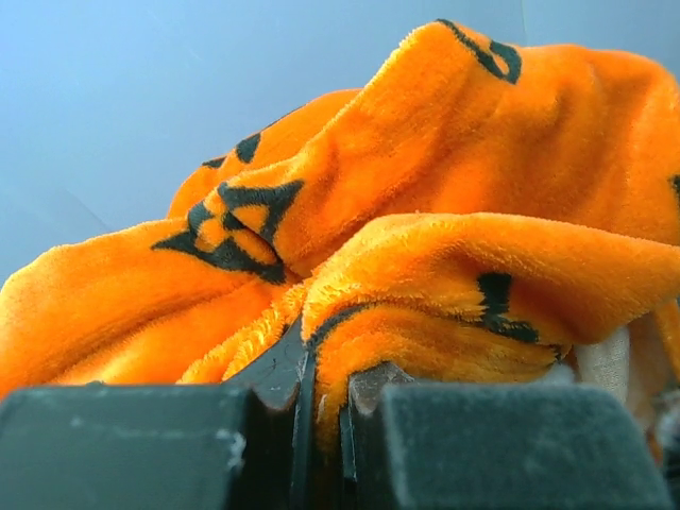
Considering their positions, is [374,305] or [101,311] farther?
[101,311]

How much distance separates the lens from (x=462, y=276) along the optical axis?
0.362 ft

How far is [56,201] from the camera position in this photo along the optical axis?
0.505m

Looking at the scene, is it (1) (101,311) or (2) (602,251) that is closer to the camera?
(2) (602,251)

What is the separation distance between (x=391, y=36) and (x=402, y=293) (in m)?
0.644

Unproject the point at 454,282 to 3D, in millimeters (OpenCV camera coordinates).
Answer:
(32, 6, 110)

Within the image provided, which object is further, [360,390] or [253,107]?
[253,107]

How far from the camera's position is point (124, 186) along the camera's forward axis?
0.538m

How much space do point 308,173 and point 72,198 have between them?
486 millimetres

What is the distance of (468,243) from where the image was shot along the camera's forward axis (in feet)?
0.345

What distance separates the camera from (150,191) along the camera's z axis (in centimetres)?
55.7

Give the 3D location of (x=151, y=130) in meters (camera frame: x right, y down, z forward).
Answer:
(-0.229, -0.161, 0.525)

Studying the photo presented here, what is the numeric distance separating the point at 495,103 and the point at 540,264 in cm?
6.3

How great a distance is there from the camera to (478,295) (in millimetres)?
112

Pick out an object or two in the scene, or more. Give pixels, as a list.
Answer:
- pillowcase [457, 171]

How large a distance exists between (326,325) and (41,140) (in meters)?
0.521

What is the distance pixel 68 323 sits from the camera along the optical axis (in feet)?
0.461

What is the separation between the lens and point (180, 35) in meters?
0.493
